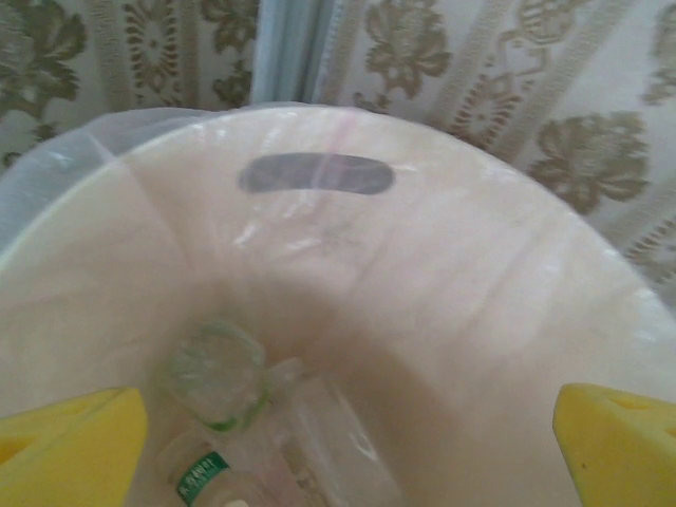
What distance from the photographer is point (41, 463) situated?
64 millimetres

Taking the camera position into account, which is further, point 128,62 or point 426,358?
point 426,358

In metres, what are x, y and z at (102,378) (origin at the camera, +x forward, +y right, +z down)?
(0.197, -0.115, 0.060)

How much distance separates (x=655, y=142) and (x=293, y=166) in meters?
0.20

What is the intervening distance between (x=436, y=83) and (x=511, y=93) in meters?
0.05

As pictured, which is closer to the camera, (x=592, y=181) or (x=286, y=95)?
(x=592, y=181)

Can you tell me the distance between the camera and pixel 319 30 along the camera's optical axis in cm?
29.9

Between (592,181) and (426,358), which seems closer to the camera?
(592,181)

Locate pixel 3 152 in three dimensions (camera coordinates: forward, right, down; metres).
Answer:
(0.210, -0.174, -0.052)

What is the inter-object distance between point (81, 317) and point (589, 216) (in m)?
0.29

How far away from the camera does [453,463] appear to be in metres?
0.30

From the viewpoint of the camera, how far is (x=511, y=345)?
0.25 meters

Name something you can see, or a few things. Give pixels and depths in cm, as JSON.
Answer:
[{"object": "green-labelled bottle", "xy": [211, 423], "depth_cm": 26.1}]

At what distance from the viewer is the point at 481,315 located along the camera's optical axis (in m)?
0.27

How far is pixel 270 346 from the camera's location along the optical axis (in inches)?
13.45

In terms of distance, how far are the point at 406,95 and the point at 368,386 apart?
0.792 feet

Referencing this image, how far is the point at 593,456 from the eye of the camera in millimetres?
80

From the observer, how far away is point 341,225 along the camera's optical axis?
0.27m
